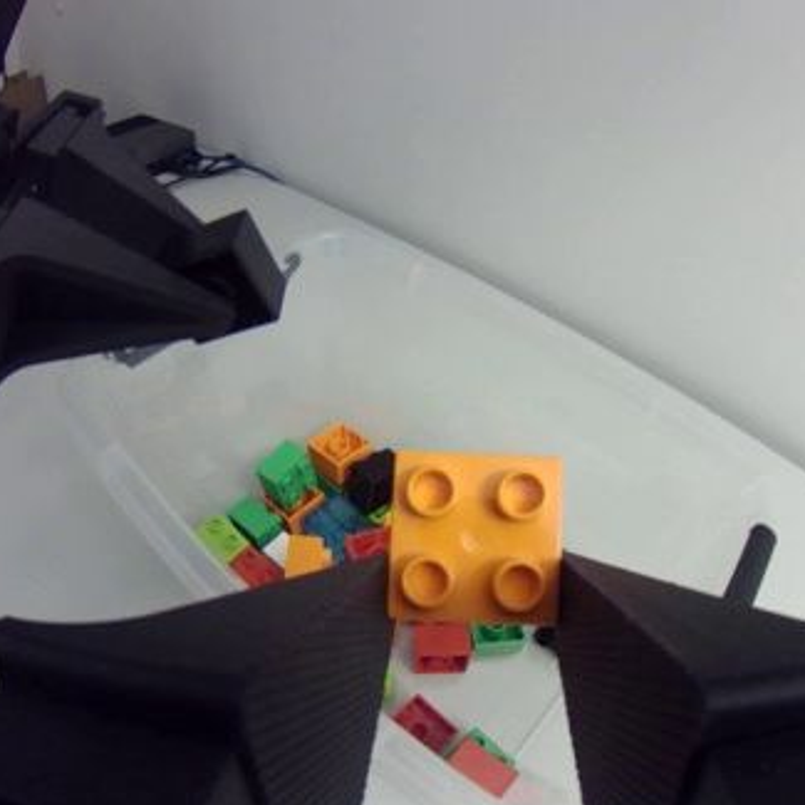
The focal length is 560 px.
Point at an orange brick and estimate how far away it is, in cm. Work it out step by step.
Position in the image: (474, 531)
Opposite edges: (389, 536), (560, 540)
Span in the image = √((560 - 389)² + (540 - 536)²) = 171 px
True span ≈ 2.9 cm
Depth = focal length × true span / span in the image = 560 × 2.9 / 171 = 9.5 cm
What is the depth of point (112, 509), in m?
0.348
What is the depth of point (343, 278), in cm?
31.7
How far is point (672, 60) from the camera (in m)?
0.381
